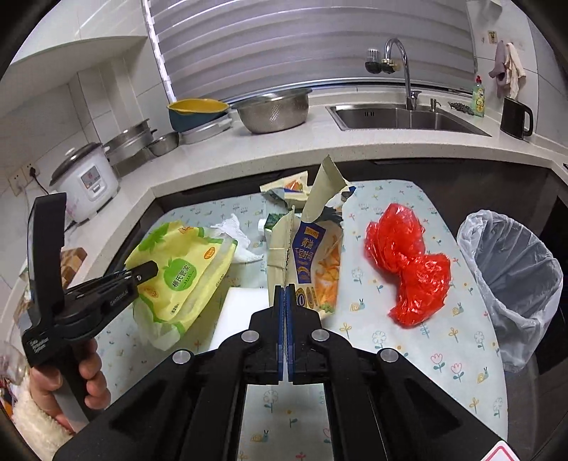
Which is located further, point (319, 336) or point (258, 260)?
point (258, 260)

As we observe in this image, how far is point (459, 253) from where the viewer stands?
260mm

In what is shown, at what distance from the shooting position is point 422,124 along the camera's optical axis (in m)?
0.748

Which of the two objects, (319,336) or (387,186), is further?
(387,186)

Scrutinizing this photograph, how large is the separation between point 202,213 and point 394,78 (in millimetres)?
1058

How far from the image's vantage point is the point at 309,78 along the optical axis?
82.0cm

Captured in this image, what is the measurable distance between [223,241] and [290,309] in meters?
0.198

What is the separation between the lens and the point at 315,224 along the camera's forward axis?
0.157 metres

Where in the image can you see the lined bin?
[511,284]

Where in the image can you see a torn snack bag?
(312,262)

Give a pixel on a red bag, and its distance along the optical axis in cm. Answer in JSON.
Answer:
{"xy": [408, 270], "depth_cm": 22.0}

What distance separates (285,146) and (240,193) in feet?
0.537

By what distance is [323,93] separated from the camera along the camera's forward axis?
84.4 centimetres

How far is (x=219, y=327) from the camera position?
0.237 m

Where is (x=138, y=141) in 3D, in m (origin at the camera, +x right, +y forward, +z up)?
(-0.627, 0.719, 0.416)

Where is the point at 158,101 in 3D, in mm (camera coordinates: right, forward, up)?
(-663, 846, 717)

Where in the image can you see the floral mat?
(408,355)

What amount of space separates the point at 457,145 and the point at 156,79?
1301 millimetres

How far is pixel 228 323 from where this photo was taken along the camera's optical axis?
0.778 feet

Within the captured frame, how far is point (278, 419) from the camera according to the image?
17.0 cm

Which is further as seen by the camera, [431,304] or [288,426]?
[431,304]
